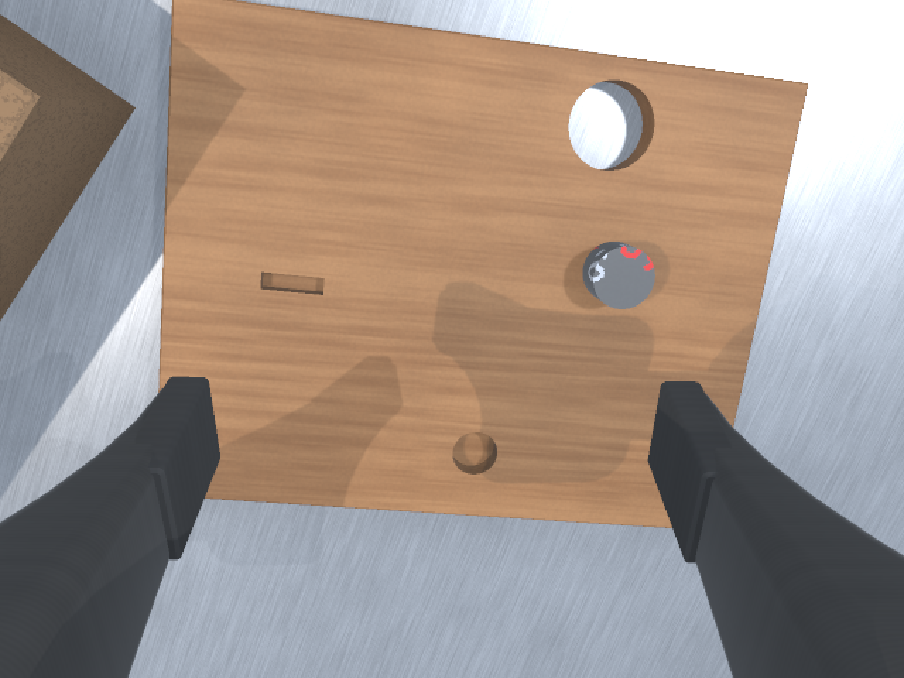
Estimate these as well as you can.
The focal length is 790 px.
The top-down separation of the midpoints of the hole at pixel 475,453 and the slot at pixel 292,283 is 6.5 centimetres.
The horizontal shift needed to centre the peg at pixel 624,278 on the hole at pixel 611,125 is 3.6 centimetres.
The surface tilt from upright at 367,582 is 90 degrees.
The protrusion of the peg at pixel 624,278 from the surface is 1.0 centimetres.
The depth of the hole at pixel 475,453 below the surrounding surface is 0.6 centimetres.
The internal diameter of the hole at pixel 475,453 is 1.2 centimetres.
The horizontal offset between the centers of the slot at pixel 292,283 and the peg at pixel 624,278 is 8.1 centimetres.
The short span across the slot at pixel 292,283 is 0.4 centimetres.
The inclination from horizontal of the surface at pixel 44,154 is 90 degrees.
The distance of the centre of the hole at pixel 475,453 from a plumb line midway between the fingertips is 4.3 centimetres.
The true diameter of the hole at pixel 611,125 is 2.2 centimetres.
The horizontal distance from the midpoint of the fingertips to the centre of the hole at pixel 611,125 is 6.8 centimetres.
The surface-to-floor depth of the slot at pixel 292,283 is 0.4 centimetres.
